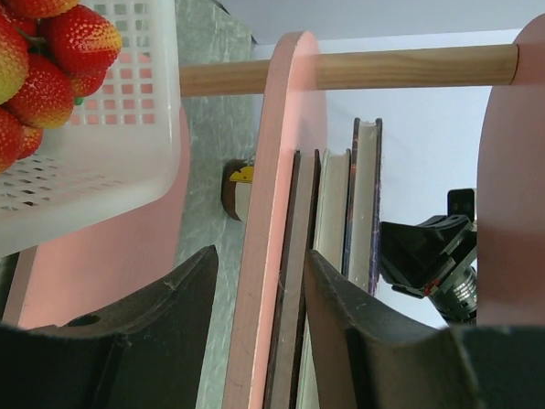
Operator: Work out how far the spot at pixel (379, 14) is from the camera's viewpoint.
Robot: From the viewpoint of this photo, the spot at pixel (379, 14) is 598 millimetres away.
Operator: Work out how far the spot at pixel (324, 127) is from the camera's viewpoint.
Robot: From the viewpoint of this photo, the spot at pixel (324, 127) is 359 millimetres away.
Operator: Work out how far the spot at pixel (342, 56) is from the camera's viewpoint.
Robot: From the viewpoint of this photo, the spot at pixel (342, 56) is 303 millimetres away.
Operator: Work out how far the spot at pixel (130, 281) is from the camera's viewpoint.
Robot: From the viewpoint of this photo, the spot at pixel (130, 281) is 341 millimetres away.
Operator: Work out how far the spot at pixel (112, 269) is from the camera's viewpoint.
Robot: From the viewpoint of this photo, the spot at pixel (112, 269) is 318 millimetres away.
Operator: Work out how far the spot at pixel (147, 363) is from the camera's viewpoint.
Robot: From the viewpoint of this photo, the spot at pixel (147, 363) is 70 millimetres away.
